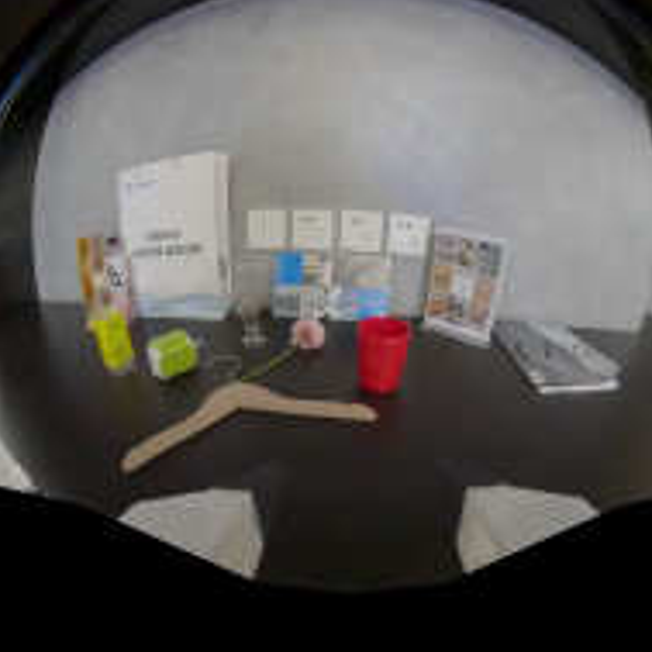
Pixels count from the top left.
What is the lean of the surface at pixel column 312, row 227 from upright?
1°.
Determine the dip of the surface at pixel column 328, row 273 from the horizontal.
73°.
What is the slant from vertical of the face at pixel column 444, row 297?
4°.
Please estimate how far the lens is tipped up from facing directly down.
66°.
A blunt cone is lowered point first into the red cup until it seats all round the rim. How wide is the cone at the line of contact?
6.0 centimetres.
